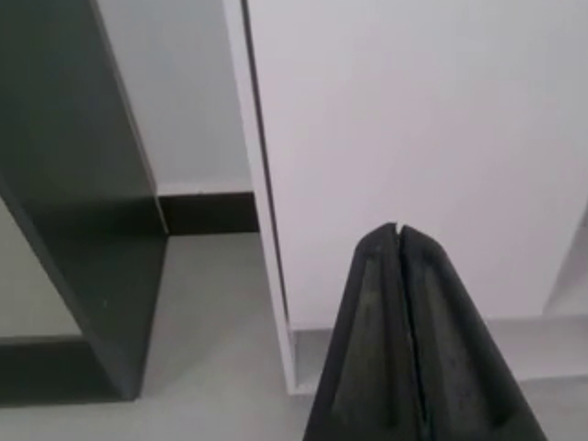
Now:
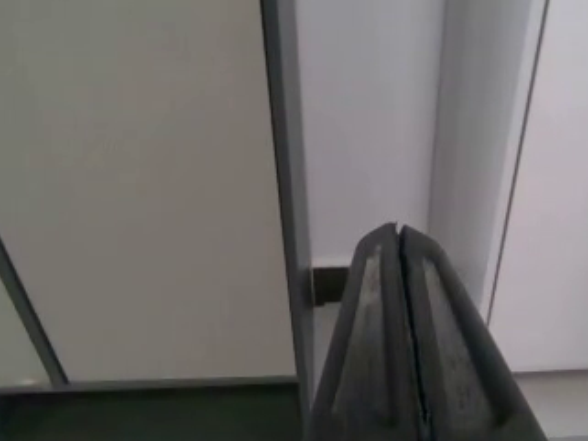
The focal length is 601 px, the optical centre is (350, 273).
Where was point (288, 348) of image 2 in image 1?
[60, 305]
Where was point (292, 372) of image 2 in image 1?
[75, 330]
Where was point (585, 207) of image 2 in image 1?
[356, 154]
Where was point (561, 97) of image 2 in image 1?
[287, 20]
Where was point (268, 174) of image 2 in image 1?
out of view
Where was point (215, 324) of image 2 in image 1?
out of view
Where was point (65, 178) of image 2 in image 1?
out of view
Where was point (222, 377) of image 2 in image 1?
out of view
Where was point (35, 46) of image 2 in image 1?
out of view
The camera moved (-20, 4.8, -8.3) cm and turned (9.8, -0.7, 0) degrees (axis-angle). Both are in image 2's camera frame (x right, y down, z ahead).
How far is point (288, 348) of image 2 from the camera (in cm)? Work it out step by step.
In image 1: (60, 305)
Lens distortion: small
Corrected for the turn = (60, 305) rotated by (-9.8, 0.7, 0) degrees = (62, 410)
Parallax in x = 62 − 288 = -226 px
Pixels from centre = 62 − 350 = -288 px
Depth = (focal length × move right − pixels from centre × move ahead) ÷ parallax = (601 × (-20) − (-288) × (-8.3)) ÷ (-226) = (-12020 − 2390.4) ÷ (-226) = -14410.4 ÷ (-226) = 63.8 cm
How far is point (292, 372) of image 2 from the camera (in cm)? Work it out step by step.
In image 1: (75, 330)
Lens distortion: small
Corrected for the turn = (75, 330) rotated by (-9.8, 0.7, 0) degrees = (75, 436)
Parallax in x = 75 − 292 = -217 px
Pixels from centre = 75 − 350 = -275 px
Depth = (focal length × move right − pixels from centre × move ahead) ÷ parallax = (601 × (-20) − (-275) × (-8.3)) ÷ (-217) = (-12020 − 2282.5) ÷ (-217) = -14302.5 ÷ (-217) = 65.9 cm
